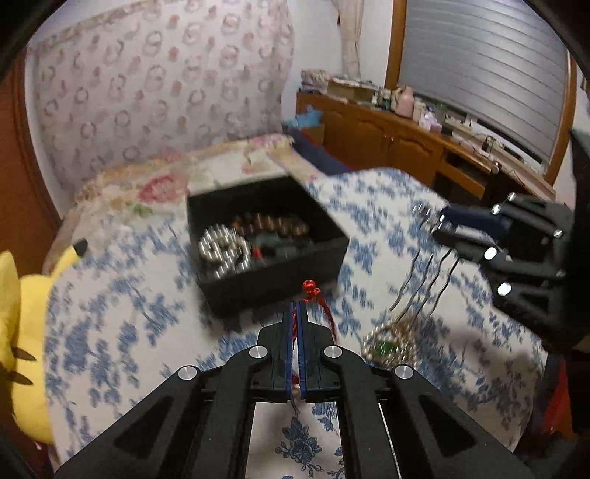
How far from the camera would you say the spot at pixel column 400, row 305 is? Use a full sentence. The distance between the lens and the spot at pixel column 400, row 305 is 0.21 meters.
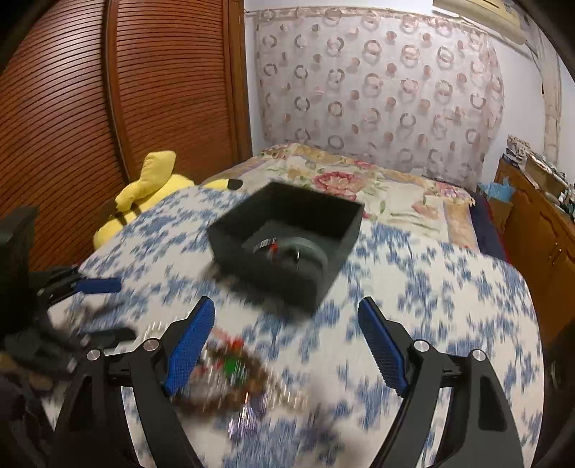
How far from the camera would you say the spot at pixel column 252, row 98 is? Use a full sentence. The distance between the lens and the spot at pixel column 252, row 98 is 1.87 meters.
